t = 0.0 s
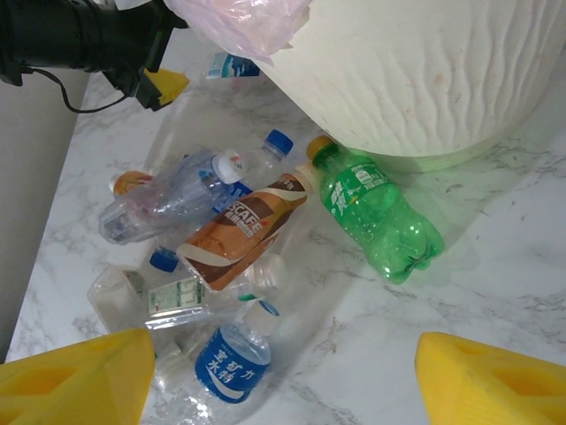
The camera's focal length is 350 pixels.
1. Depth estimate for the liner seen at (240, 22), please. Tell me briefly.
It's roughly 15.2 centimeters from the lens.
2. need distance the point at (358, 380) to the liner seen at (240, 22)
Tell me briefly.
Just about 29.8 centimeters.
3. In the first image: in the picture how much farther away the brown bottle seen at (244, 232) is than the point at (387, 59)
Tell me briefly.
That's about 14.3 centimeters.
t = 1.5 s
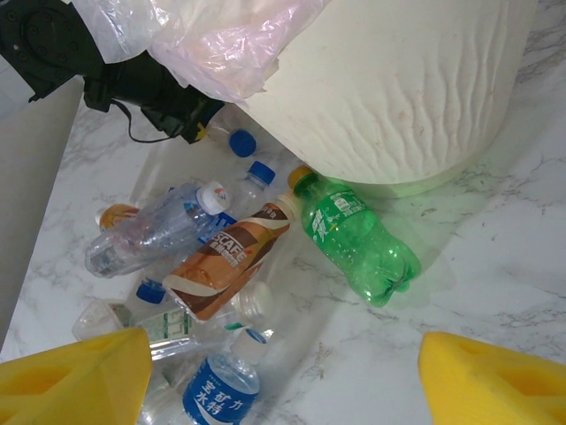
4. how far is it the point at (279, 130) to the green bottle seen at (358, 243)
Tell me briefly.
About 12.0 centimeters apart.
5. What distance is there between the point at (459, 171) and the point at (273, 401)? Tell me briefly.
Just about 28.9 centimeters.
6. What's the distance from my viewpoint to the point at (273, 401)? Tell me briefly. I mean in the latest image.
Depth: 34.7 centimeters.
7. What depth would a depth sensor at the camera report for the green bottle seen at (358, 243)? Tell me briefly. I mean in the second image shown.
Roughly 30.2 centimeters.
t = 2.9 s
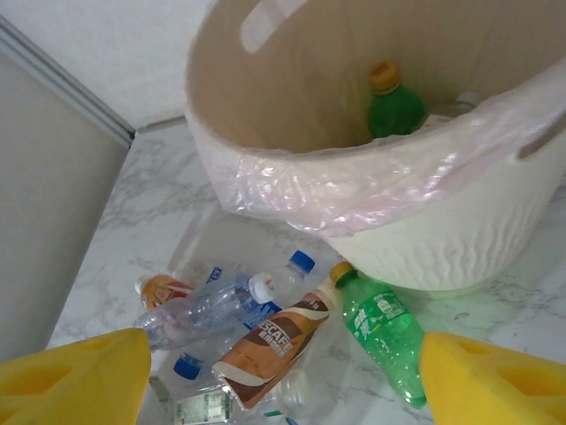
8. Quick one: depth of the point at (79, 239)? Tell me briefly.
Close to 77.8 centimeters.
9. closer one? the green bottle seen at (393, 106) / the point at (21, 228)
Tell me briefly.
Going with the green bottle seen at (393, 106).
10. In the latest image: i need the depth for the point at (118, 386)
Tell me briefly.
Estimated at 7.8 centimeters.
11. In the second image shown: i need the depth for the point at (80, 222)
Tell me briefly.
It's about 60.2 centimeters away.
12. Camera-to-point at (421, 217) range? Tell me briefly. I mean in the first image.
Roughly 29.2 centimeters.
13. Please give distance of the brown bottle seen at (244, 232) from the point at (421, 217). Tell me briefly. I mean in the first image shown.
About 15.4 centimeters apart.
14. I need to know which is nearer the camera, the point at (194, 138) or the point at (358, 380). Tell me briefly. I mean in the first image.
Closer: the point at (358, 380)
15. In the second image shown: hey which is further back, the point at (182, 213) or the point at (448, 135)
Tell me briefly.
the point at (182, 213)
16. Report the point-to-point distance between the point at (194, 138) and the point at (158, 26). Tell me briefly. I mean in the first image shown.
About 20.2 centimeters apart.
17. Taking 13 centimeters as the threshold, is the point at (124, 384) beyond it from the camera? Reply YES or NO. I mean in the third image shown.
NO
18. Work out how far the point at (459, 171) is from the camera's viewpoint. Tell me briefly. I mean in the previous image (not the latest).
Roughly 32.6 centimeters.
